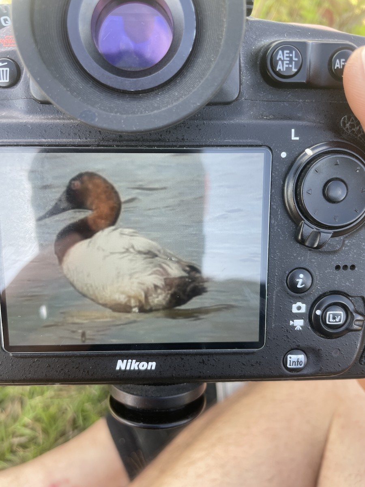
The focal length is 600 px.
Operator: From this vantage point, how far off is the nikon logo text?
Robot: About 6.3 inches.
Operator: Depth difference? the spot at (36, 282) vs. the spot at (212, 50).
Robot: Looks like 0.8 inches.
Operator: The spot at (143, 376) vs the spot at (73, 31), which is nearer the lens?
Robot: The spot at (73, 31) is in front.
